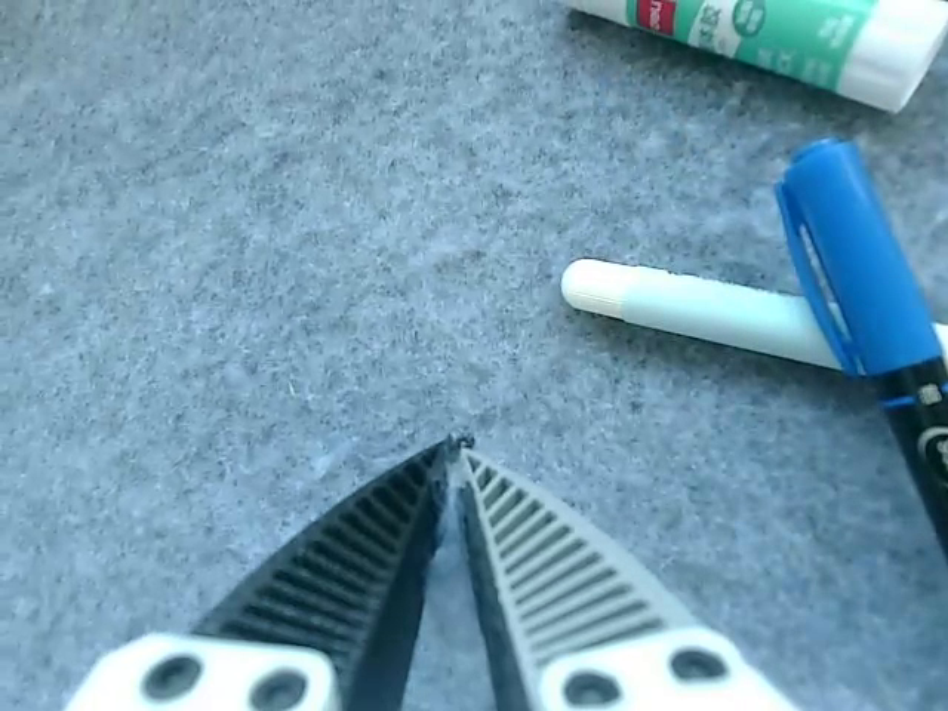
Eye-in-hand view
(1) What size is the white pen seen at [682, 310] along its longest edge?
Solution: 5.1 centimetres.
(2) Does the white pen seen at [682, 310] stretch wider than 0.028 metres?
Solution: No.
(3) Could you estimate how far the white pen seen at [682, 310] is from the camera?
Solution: 13.5 centimetres.
